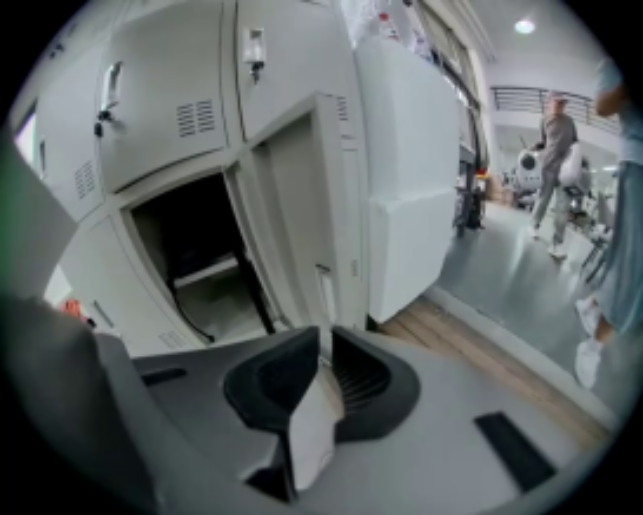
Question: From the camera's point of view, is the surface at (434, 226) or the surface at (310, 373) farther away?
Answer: the surface at (434, 226)

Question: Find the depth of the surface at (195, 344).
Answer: around 324 mm

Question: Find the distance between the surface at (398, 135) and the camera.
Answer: around 344 mm

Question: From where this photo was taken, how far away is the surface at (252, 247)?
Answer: around 324 mm

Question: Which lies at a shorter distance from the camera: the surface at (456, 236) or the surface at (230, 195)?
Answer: the surface at (230, 195)

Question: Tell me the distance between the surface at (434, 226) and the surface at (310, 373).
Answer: around 680 mm

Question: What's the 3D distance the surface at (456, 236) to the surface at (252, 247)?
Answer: around 1670 mm

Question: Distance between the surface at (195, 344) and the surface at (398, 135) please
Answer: around 843 mm

